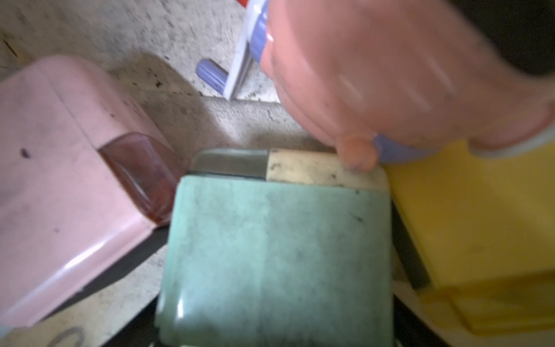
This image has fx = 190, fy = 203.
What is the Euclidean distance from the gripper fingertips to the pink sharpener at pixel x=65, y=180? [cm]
9.5 centimeters

